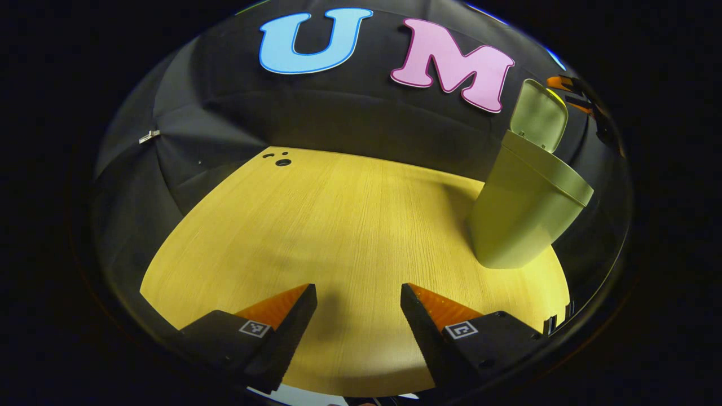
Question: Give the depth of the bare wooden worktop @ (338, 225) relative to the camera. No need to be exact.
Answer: Close to 38 centimeters.

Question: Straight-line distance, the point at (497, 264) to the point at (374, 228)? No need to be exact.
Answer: Just about 30 centimeters.

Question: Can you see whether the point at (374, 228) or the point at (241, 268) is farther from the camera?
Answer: It would be the point at (374, 228).

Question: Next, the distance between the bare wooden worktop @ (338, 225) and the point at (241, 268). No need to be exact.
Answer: I get 22 centimeters.

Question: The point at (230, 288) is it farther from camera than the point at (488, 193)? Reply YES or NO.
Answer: NO

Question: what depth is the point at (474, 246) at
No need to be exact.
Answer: The point at (474, 246) sits about 36 centimeters away.

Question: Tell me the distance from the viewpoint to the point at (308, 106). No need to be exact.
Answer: Approximately 49 centimeters.

